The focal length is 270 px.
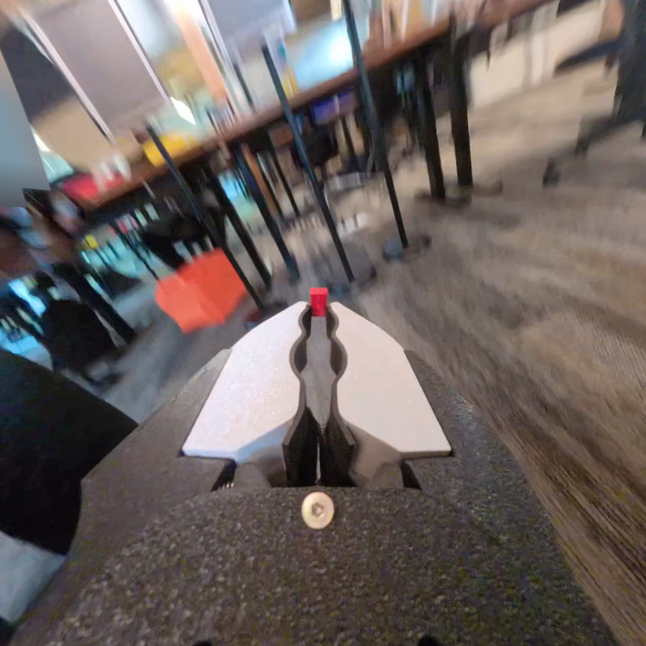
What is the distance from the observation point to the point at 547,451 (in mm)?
479

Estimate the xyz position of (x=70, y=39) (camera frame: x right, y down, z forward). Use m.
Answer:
(-0.745, -0.835, 0.799)

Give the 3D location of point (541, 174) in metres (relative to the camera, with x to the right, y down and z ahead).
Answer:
(1.143, -0.774, 1.415)

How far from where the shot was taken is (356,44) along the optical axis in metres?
0.93

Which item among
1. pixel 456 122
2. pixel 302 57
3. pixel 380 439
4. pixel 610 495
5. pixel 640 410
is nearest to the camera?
pixel 380 439

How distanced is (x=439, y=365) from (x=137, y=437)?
0.74m

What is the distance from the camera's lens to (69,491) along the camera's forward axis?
25.2cm

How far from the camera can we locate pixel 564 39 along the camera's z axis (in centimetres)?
400.3

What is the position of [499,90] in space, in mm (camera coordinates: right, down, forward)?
(2772, -3653, 4249)

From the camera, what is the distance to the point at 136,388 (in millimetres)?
1316

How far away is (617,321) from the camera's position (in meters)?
0.62

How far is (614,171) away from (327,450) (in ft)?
5.49

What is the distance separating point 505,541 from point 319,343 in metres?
0.96

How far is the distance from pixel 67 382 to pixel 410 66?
187.0 centimetres

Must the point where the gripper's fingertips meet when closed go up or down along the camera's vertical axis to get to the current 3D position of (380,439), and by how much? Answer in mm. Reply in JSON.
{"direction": "down", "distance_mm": 37}

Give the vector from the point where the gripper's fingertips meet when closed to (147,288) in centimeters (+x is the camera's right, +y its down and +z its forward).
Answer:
(-188.8, -35.9, 276.9)

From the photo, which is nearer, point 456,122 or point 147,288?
point 456,122

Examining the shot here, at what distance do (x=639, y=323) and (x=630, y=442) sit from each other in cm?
31.1

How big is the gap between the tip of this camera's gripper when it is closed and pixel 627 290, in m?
0.93

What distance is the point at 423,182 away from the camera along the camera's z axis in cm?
219.5

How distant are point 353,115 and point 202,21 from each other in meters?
2.72

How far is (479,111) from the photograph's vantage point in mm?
4040

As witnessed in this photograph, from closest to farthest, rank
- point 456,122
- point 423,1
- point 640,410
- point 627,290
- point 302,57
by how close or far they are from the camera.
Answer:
point 640,410 < point 627,290 < point 423,1 < point 456,122 < point 302,57

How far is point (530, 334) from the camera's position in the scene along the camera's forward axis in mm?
682

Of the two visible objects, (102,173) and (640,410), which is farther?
(102,173)

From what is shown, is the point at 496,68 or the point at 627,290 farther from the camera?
the point at 496,68

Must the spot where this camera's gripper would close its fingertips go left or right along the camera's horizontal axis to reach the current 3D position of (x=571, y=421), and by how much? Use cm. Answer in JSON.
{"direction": "right", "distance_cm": 45.9}
